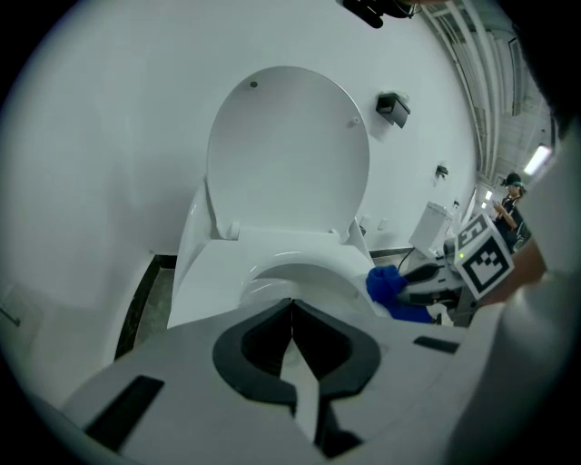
The range from the camera to the cloth at pixel 390,290 is 17.5 centimeters.
The point at 320,250 is at a depth of 29.0 centimeters.
From the look of it, the point at 178,138 is 36.3 centimeters from the camera.
The camera sees the point at 303,295 at a depth of 33.3 centimeters.
The camera is separated from the point at 305,291 by 33.3 centimeters.
In the real scene, the cloth at pixel 390,290 and the point at 219,212 are separated by 33.3 centimeters, point to point.
Looking at the point at 364,262 and the point at 219,212, what sits nearer the lens is the point at 219,212.
The camera's distance to the point at 308,246 comes out to 29.0 centimeters.
